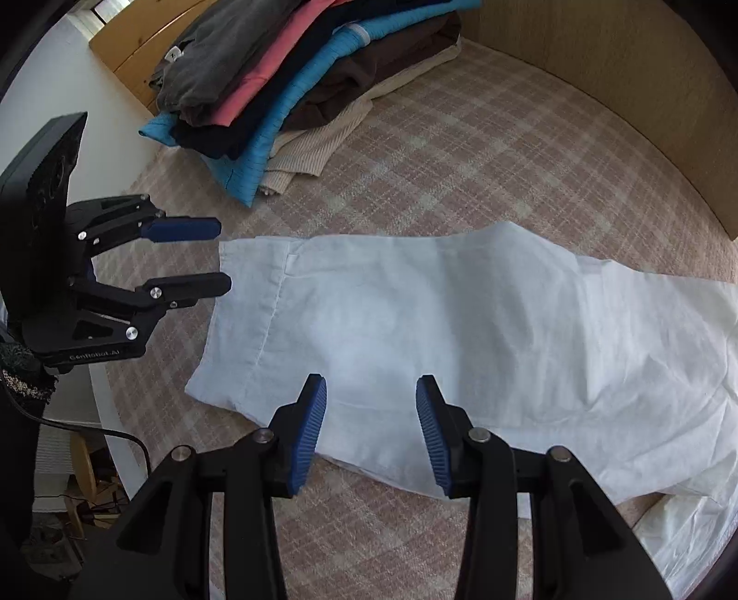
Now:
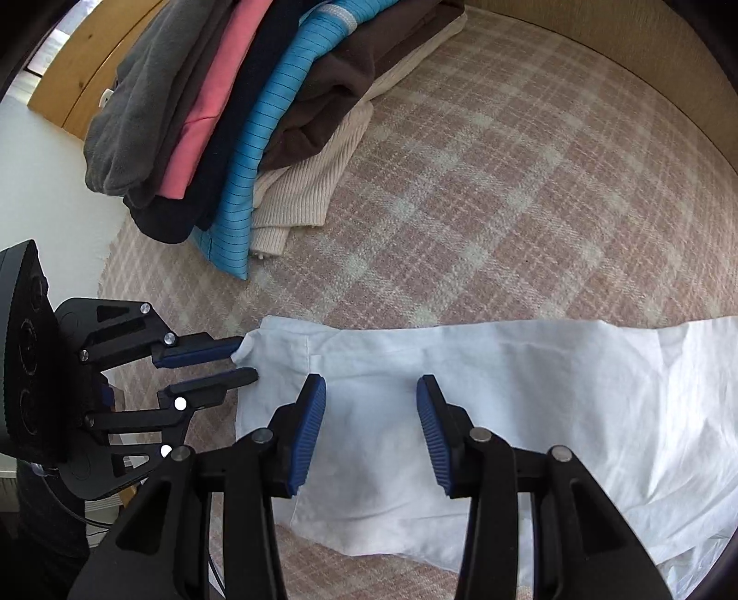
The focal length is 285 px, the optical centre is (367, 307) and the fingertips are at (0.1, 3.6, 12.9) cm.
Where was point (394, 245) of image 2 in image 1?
[368, 191]
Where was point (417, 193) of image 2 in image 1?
[391, 160]
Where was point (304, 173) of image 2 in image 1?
[312, 138]
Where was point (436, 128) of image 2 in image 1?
[414, 122]
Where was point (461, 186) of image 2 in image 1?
[424, 159]
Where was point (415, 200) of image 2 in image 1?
[389, 165]
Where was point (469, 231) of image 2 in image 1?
[425, 186]
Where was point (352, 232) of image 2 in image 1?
[339, 182]
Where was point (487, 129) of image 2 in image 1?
[453, 126]
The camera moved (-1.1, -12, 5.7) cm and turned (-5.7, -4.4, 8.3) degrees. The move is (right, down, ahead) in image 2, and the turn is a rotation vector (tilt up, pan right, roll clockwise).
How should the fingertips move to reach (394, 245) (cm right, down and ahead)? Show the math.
Match in image 1: (368, 191)
Lens distortion: too large to triangulate
Depth ≈ 12.3 cm
Right of the camera = (x - centre x) · depth / focal length = (394 - 367) · 12.3 / 285 = 1.2 cm
Down from the camera = (y - centre y) · depth / focal length = (245 - 307) · 12.3 / 285 = -2.7 cm
Offset = (right, down, depth) - fingertips = (1.2, -2.7, 12.3) - (0.1, 3.6, 12.9) = (1.1, -6.3, -0.6) cm
Between the fingers? no
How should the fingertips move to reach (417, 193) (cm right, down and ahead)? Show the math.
Match in image 1: (391, 160)
Lens distortion: too large to triangulate
Depth ≈ 12.3 cm
Right of the camera ≈ 2.3 cm
Down from the camera ≈ -5.3 cm
Offset = (right, down, depth) - fingertips = (2.3, -5.3, 12.3) - (0.1, 3.6, 12.9) = (2.2, -8.9, -0.6) cm
Between the fingers? no
